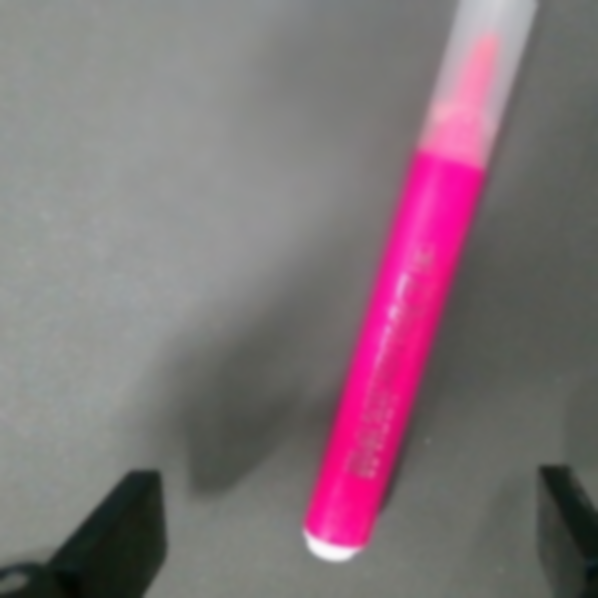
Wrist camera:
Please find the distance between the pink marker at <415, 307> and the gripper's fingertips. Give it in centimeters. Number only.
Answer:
5.8
